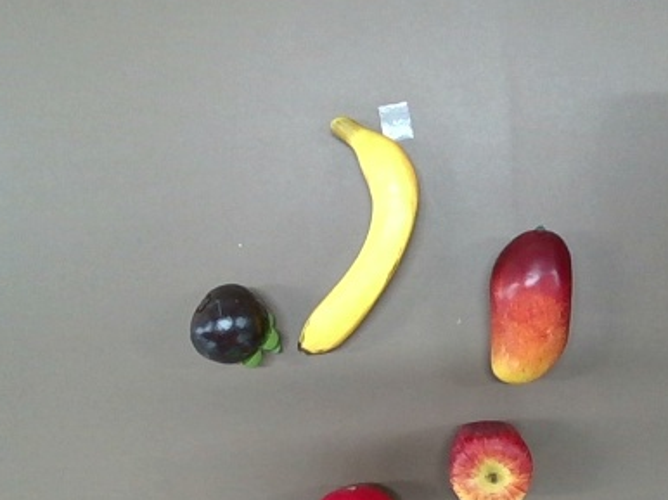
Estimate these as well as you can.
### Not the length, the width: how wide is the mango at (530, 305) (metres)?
0.059 metres.

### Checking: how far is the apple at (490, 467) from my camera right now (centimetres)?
50.8 centimetres.

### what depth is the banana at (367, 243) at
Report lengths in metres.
0.529 metres.

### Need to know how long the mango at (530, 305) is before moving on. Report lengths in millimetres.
115 millimetres.

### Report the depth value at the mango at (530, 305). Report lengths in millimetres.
498 millimetres.

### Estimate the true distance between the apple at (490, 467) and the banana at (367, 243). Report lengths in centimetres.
19.7 centimetres.

